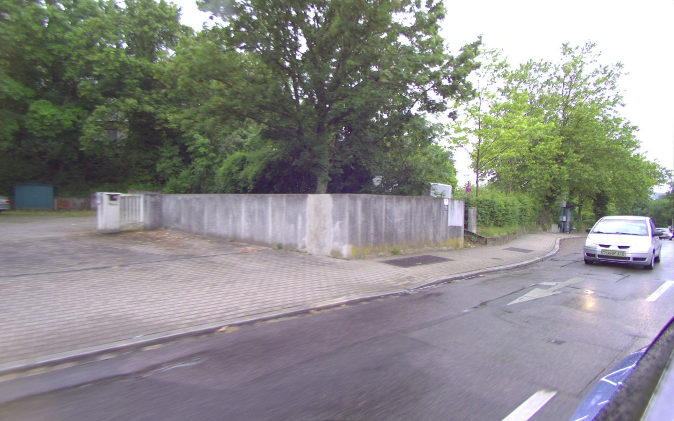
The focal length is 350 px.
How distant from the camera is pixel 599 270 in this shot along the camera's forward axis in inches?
367

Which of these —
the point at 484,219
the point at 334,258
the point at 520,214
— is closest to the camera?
the point at 334,258

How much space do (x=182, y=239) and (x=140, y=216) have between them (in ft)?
7.22

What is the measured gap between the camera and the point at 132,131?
2526 cm

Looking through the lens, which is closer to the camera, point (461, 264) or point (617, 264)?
point (461, 264)

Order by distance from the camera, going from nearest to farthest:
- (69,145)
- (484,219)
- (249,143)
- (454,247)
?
(454,247) → (484,219) → (249,143) → (69,145)

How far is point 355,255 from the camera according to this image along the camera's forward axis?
9.57 m

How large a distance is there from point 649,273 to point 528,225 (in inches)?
641

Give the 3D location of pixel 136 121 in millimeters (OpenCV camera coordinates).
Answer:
(-14082, -5892, 25019)

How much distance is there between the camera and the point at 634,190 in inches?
1739

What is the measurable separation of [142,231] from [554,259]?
13706 mm

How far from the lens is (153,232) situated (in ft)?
36.6

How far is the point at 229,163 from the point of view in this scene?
20317 mm

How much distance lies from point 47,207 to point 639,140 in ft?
146

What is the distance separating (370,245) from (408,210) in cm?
198

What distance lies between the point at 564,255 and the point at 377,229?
25.2ft

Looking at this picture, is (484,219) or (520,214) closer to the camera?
(484,219)

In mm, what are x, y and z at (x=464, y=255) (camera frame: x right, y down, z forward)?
(4101, 1470, 10811)

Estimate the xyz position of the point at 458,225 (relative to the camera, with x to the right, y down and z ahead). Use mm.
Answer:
(4703, 663, 12955)

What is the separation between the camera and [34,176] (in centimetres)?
2958

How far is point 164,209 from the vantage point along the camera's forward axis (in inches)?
475

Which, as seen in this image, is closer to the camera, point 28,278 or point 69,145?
point 28,278

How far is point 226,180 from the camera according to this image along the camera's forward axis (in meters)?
20.4
